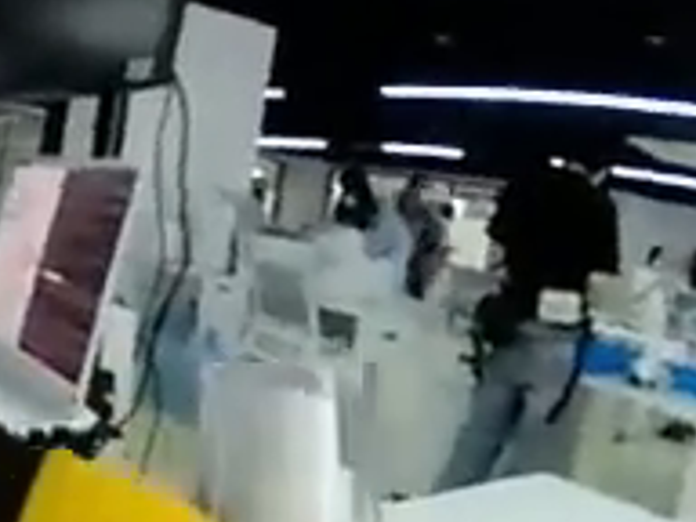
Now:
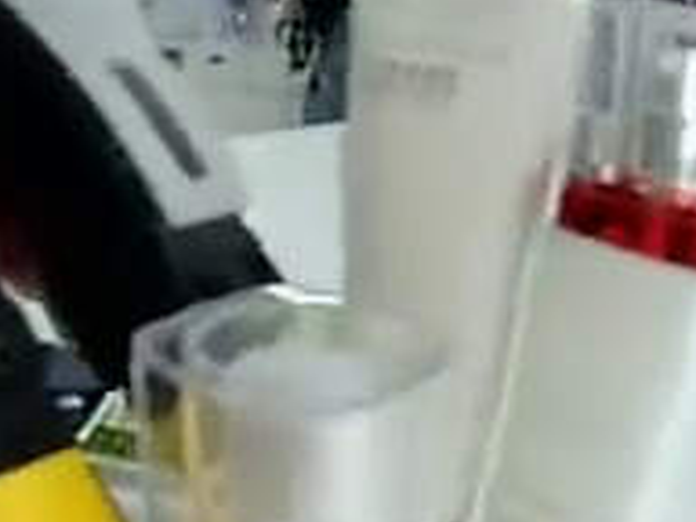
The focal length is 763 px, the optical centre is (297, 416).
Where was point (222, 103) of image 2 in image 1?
[391, 392]
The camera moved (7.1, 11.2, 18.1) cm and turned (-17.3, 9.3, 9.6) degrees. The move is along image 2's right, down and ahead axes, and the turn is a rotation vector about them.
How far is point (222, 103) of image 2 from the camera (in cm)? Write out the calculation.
Match in image 1: (391, 392)
Lens distortion: too large to triangulate
Depth by eye ≈ 280.8 cm
